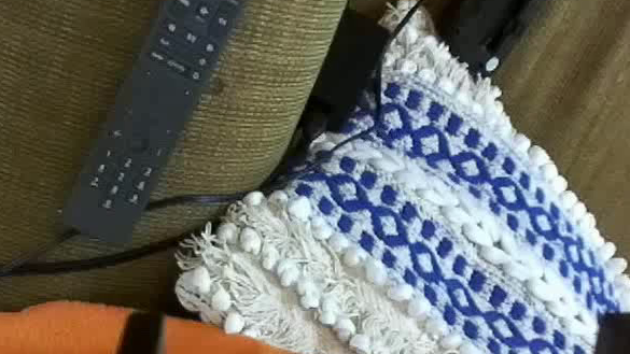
estimated depth of the remote at (158, 96)	47cm
the surface at (235, 248) depth	52cm
real distance the remote at (158, 96) to the surface at (389, 17)	33cm
viewer distance to the surface at (389, 17)	74cm
range to the surface at (167, 149)	48cm
depth reading for the surface at (117, 8)	46cm
distance the surface at (144, 271) to the surface at (139, 152)	9cm
the surface at (205, 255) distance to camera	50cm
